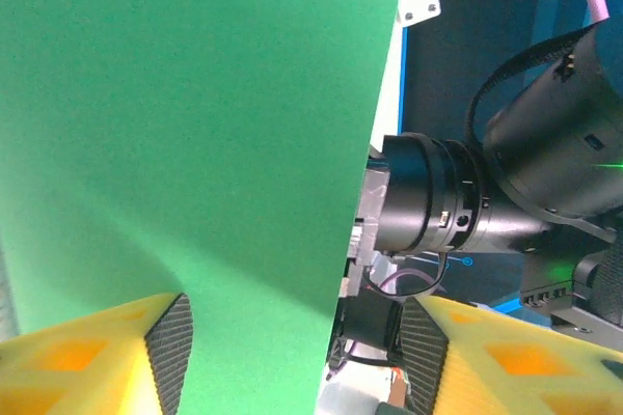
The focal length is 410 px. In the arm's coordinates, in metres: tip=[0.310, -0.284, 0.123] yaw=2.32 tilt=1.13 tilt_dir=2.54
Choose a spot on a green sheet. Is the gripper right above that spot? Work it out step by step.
Green sheet: at (185, 192)
Where the gripper would land: (12, 224)
Offset right in the picture ≈ -0.008 m (as if seen from straight overhead; perspective puts the point's pixel right of the landing spot)
Offset up in the picture ≈ 0.029 m
Picture right, in the arm's axes = (cos(yaw), sin(yaw)) = (cos(2.32), sin(2.32)) = (-0.681, 0.732)
Picture up, in the arm's axes = (-sin(yaw), cos(yaw)) = (-0.732, -0.681)
Move = offset right × picture right + offset up × picture up = -0.008 × (-0.681, 0.732) + 0.029 × (-0.732, -0.681) = (-0.016, -0.026) m
Goal = tip + move = (0.310, -0.284) + (-0.016, -0.026) = (0.294, -0.310) m
Distance to move = √((-0.016)² + (-0.026)²) = 0.031 m
Lined up (within 0.02 m)? 0.031 ≥ 0.02, so no
